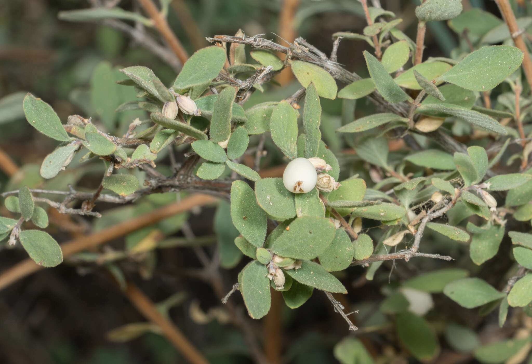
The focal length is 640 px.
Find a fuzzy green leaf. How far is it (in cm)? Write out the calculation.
Position in the image: (485, 67)
Endpoints: (441, 80), (522, 54)
Apparent size = √((522 − 441)² + (80 − 54)²) = 85 px
Actual size ≈ 1.5 cm
Distance = focal length × actual size ÷ apparent size = 640 × 1.5 ÷ 85 = 11.3 cm
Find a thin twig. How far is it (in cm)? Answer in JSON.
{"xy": [340, 310], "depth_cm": 11.6}
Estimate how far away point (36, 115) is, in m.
0.112
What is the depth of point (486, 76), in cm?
11.6
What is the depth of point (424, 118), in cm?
13.0
